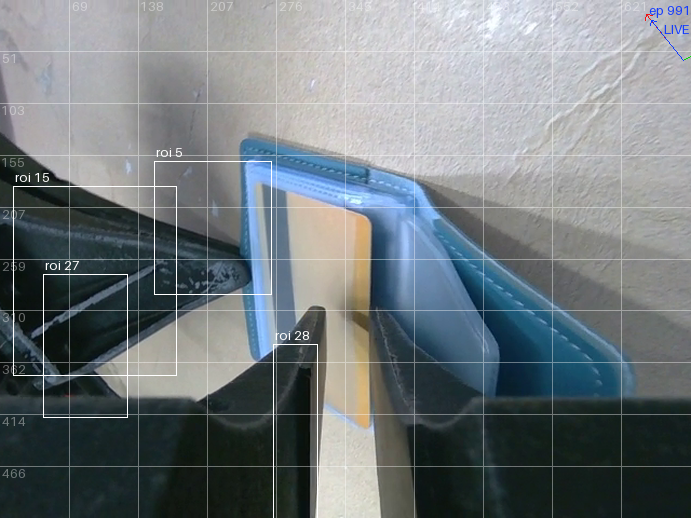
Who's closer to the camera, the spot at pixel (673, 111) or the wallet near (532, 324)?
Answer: The spot at pixel (673, 111) is nearer the lens.
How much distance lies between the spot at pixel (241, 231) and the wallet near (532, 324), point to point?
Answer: Best guess: 4.6 in.
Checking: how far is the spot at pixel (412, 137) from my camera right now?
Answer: The spot at pixel (412, 137) sits about 5.2 in away.
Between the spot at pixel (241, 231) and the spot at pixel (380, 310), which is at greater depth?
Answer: That's the spot at pixel (241, 231).
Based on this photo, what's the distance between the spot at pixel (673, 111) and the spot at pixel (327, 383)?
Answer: Roughly 5.2 in in a straight line.
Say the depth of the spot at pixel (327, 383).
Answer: Maybe 6.9 in.
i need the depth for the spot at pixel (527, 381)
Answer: Roughly 4.8 in from the viewpoint.
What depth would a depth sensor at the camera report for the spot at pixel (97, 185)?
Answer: Roughly 10.8 in from the viewpoint.
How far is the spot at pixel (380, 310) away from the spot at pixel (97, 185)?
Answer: They're about 8.5 in apart.
